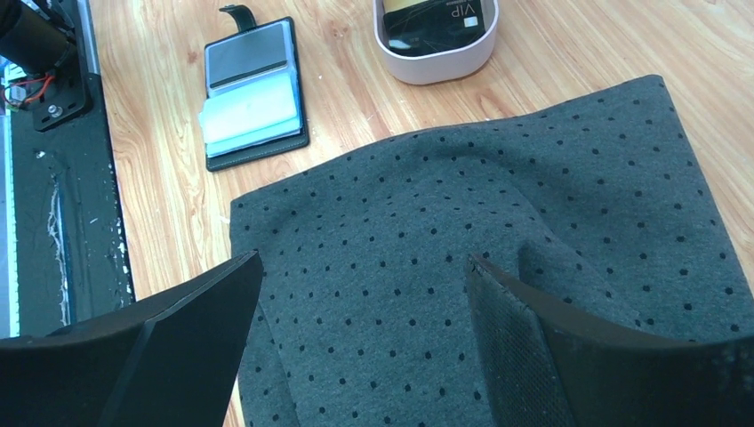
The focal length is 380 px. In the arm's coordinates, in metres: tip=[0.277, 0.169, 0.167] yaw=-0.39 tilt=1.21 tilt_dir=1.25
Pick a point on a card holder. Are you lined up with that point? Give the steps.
Card holder: at (252, 131)
Spot straight below the gripper: (394, 294)
Offset right in the image ≈ -0.135 m
Offset up in the image ≈ 0.157 m
Image right, in the arm's axes = (cos(yaw), sin(yaw)) = (cos(-0.39), sin(-0.39)) = (0.925, -0.380)
Image up, in the arm's axes = (-sin(yaw), cos(yaw)) = (0.380, 0.925)
Move = offset right × image right + offset up × image up = -0.135 × (0.925, -0.380) + 0.157 × (0.380, 0.925) = (-0.065, 0.197) m
Target = tip + move = (0.277, 0.169) + (-0.065, 0.197) = (0.212, 0.366) m
Distance to move = √((-0.065)² + 0.197²) = 0.207 m
Lined up (within 0.02 m)? 0.207 ≥ 0.02, so no
